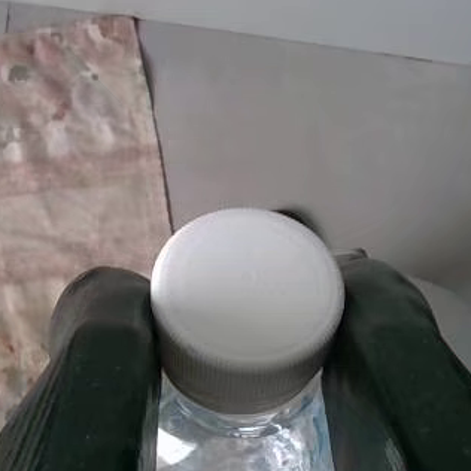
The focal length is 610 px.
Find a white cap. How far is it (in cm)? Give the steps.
Pixel: (245, 282)
Opposite edges: (247, 209), (247, 413)
Size in the image = 413 − 209 = 204 px
True size ≈ 3.0 cm
Depth = focal length × true size / size in the image = 610 × 3.0 / 204 = 9.0 cm
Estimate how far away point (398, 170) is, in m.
0.616
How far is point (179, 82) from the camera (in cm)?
63.9
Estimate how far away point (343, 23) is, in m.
0.514
